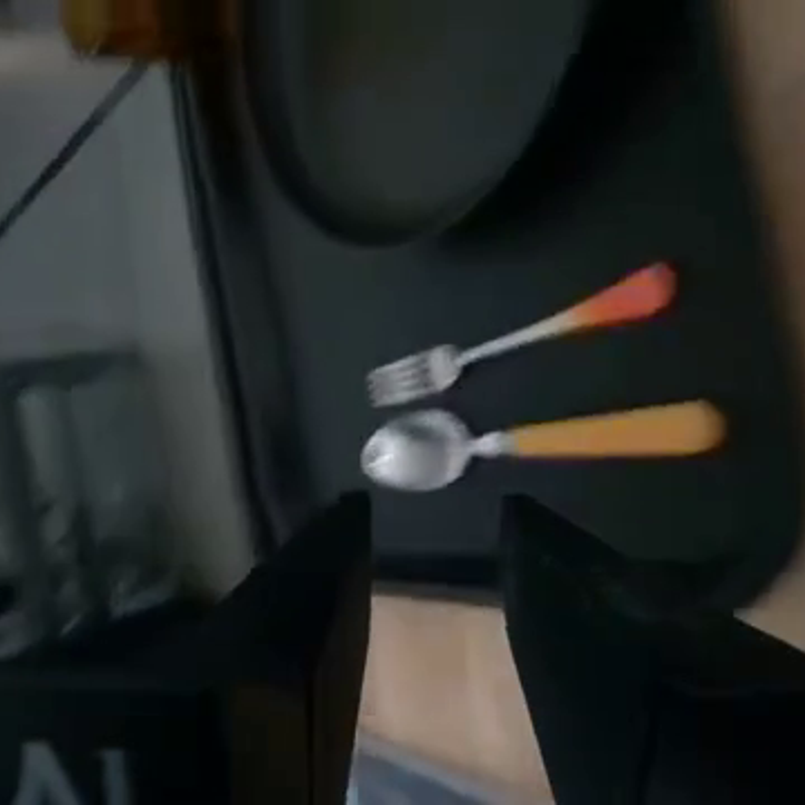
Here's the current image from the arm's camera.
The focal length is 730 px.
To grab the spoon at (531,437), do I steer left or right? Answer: For the spoon at (531,437), it's right.
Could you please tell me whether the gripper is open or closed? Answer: The gripper is open.
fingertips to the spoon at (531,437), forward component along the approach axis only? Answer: 21.8 centimeters from the fingertips.
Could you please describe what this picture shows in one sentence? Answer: A slightly blurry view past two dark gripper fingers shows a fork with a red-orange handle and a spoon with a yellow-orange handle lying on a dark tray, near a dark round dish.
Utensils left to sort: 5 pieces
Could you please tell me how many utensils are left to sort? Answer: There are 5 pieces left to sort.
